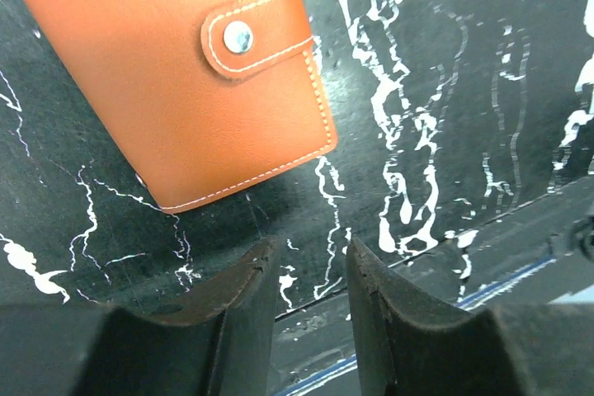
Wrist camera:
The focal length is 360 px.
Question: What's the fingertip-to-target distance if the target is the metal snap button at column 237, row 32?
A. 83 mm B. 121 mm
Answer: A

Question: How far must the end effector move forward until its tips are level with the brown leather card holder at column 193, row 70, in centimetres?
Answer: 2.6 cm

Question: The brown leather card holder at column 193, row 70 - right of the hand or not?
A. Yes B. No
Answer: B

